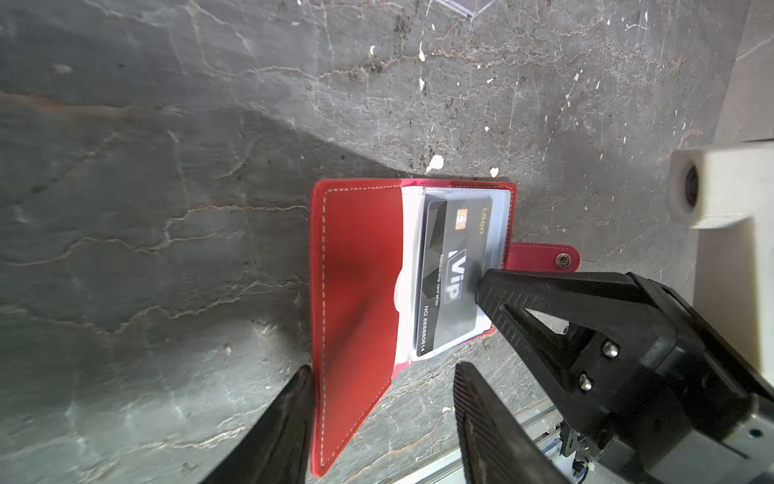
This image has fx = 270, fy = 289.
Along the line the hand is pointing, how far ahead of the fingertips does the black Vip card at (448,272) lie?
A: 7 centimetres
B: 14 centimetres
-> A
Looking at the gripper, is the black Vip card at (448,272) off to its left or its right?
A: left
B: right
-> B
